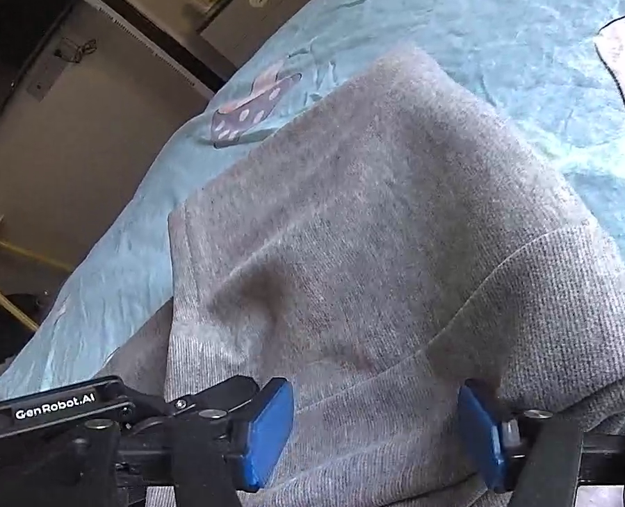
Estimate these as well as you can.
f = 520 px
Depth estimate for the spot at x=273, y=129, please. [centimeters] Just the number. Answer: 45.6
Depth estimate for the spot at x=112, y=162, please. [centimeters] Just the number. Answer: 200.0
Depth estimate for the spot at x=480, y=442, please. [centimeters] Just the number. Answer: 9.9
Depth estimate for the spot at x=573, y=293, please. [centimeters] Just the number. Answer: 11.0
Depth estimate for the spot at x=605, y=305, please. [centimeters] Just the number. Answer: 10.4
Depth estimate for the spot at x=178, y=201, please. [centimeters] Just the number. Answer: 55.2
